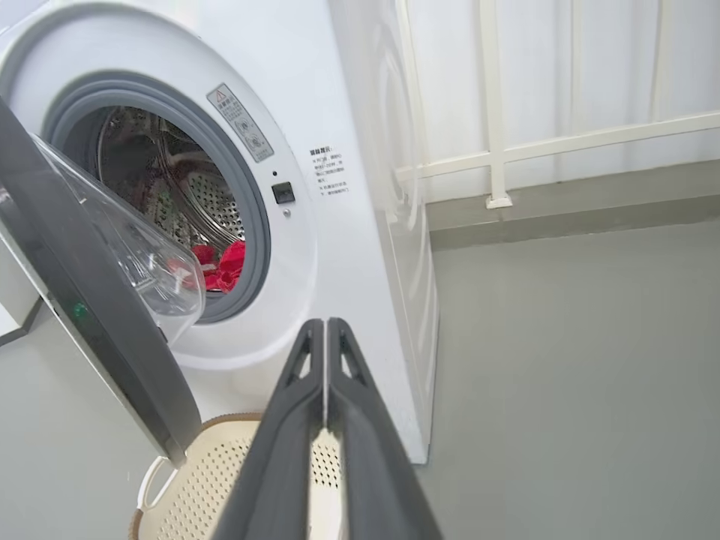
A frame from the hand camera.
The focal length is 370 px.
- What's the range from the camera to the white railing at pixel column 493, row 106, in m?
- Approx. 1.142m
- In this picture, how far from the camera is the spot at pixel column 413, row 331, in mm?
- Approx. 520mm
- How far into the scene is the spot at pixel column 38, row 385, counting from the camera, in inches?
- Approx. 41.7in
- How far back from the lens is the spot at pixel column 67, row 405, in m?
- Approx. 0.924m
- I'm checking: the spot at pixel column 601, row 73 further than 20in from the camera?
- Yes
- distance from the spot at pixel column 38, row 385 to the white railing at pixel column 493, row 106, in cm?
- Approx. 168.7cm
